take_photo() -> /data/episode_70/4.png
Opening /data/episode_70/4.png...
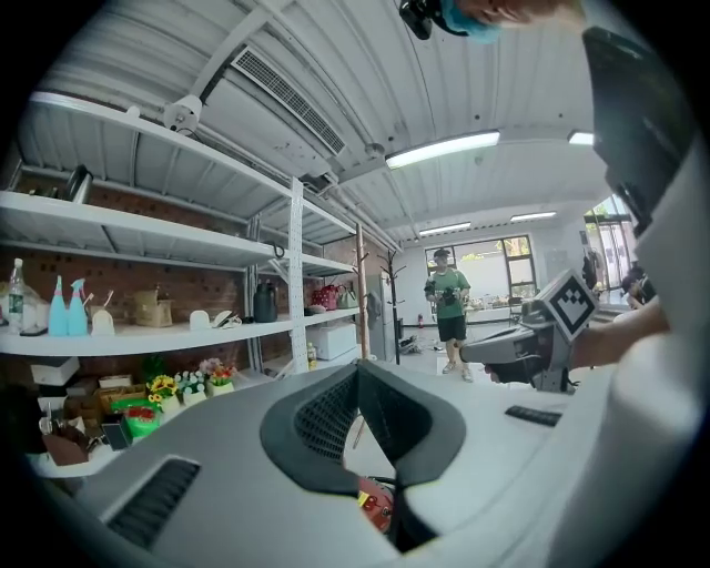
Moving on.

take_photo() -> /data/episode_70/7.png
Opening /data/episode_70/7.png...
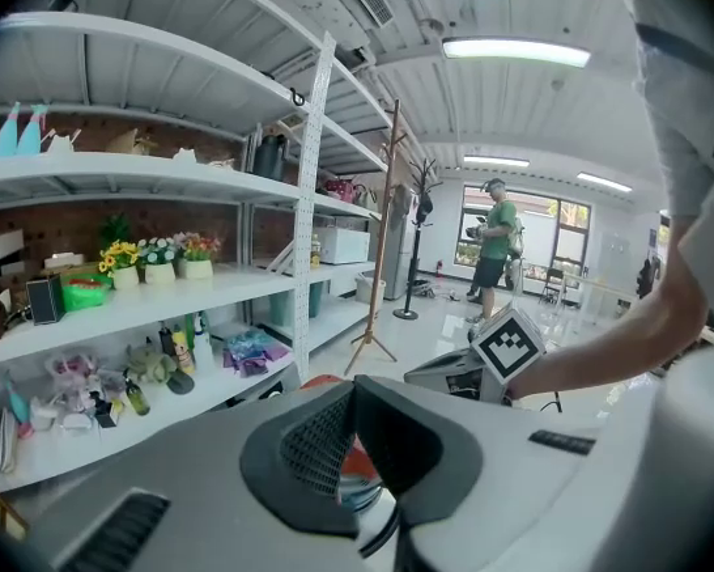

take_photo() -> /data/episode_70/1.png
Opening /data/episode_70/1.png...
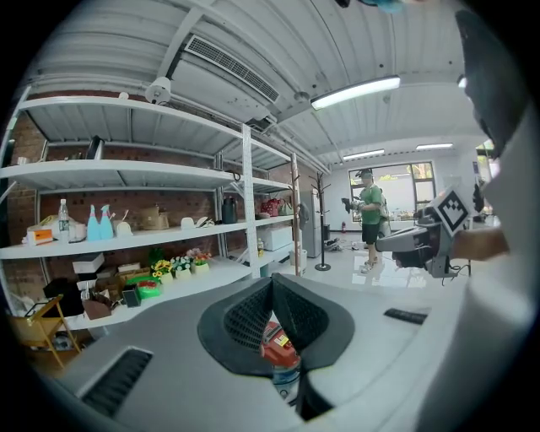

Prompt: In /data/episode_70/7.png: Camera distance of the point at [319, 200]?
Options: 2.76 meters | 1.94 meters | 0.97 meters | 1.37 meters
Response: 0.97 meters

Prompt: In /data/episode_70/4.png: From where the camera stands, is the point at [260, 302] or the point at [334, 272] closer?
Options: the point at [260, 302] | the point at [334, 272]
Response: the point at [260, 302]

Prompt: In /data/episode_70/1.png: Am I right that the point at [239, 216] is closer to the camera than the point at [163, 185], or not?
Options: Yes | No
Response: No

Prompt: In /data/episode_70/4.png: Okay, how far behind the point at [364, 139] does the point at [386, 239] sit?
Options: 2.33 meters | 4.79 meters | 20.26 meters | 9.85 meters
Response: 2.33 meters

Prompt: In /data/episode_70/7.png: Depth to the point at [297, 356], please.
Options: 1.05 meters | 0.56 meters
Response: 1.05 meters

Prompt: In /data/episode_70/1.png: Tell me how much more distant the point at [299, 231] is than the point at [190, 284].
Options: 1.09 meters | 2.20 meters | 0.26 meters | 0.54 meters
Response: 1.09 meters

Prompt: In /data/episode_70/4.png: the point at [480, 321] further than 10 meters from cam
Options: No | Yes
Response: No

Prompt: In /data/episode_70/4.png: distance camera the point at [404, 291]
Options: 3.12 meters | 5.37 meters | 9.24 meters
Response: 5.37 meters

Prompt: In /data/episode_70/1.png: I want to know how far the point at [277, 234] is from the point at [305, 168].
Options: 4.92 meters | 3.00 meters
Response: 3.00 meters

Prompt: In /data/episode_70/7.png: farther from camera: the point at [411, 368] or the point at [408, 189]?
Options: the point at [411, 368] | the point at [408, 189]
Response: the point at [411, 368]

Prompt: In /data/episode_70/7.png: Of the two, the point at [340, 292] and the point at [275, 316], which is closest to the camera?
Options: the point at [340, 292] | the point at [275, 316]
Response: the point at [275, 316]

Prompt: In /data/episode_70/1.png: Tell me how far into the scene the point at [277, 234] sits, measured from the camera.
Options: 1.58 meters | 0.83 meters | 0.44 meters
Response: 1.58 meters

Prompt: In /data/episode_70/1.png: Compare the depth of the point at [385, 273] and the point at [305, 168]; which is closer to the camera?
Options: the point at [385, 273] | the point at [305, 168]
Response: the point at [385, 273]

